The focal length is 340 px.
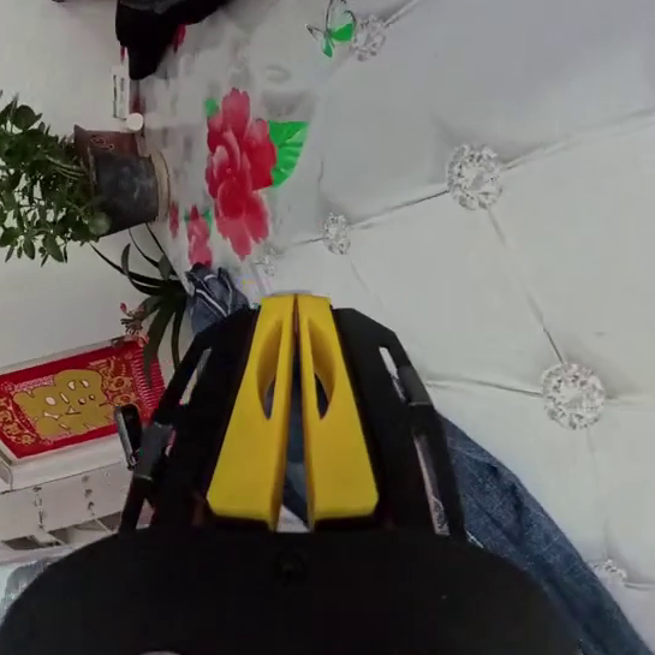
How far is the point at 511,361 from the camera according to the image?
25.3cm

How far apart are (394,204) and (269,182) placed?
0.717 ft

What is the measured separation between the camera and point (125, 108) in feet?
3.004

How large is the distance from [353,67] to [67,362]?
2.036 m

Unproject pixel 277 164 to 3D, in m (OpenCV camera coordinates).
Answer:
(-0.062, -0.216, 0.412)

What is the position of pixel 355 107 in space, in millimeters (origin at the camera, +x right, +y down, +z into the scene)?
(33, -211, 288)

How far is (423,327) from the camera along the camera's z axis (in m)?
0.314

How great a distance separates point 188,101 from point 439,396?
72.5 cm

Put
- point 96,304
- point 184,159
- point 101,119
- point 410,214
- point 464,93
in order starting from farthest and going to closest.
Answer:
point 96,304 > point 101,119 > point 184,159 > point 410,214 > point 464,93

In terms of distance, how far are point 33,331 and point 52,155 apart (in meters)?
1.154

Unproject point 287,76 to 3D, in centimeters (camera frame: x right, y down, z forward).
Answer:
(-3.8, -30.3, 34.0)

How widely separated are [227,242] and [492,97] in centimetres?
50.7

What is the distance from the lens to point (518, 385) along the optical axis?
252 mm

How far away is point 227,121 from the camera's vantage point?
1.567 ft

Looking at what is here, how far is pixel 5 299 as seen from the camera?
112.2 cm

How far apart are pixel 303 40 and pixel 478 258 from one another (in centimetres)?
30.7

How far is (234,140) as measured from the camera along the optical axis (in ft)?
1.562

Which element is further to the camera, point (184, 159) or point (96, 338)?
point (96, 338)

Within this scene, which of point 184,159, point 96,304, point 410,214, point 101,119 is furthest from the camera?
point 96,304

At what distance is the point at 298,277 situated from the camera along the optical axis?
1.482ft

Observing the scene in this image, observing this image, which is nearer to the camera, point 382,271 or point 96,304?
point 382,271

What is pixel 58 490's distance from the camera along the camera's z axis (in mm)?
1804

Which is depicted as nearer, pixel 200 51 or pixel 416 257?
pixel 416 257
